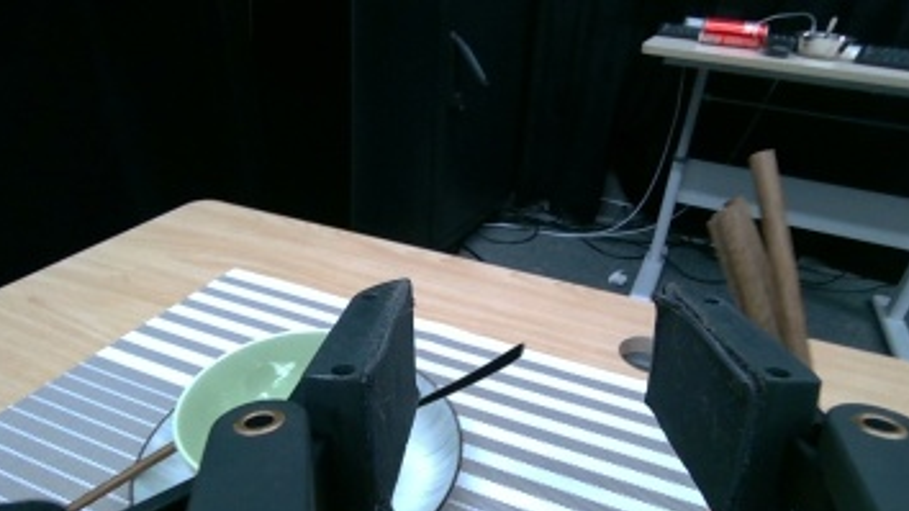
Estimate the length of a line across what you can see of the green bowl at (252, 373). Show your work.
Physical span ~ 9.7 cm
Opposite edges: (174, 439), (309, 332)
Apparent span = sqrt((309 - 174)**2 + (439 - 332)**2) = 172 px
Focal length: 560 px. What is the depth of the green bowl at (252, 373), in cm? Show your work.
Distance from the camera = focal length * physical span / apparent span = 560 * 9.7 / 172 = 31.6 cm
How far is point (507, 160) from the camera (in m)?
2.07
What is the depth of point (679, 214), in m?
2.08
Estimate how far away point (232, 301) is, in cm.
49.3
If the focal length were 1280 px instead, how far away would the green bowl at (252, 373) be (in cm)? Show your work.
Distance from the camera = focal length * physical span / apparent span = 1280 * 9.7 / 172 = 72.2 cm
